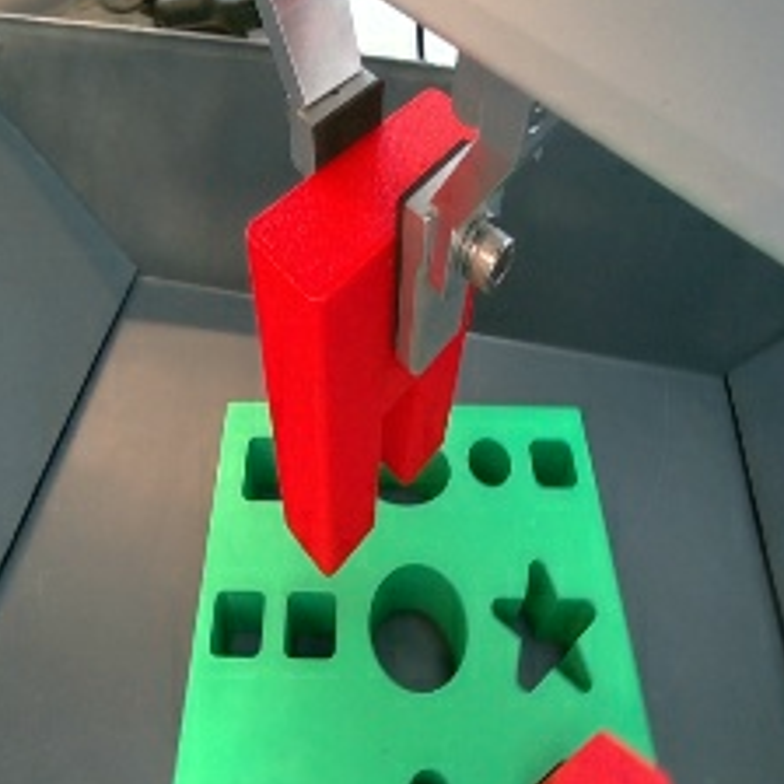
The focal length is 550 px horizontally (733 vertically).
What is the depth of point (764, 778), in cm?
30.2
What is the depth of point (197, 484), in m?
0.383
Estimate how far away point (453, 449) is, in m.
0.339
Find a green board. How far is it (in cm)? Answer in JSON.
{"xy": [390, 715], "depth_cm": 26.8}
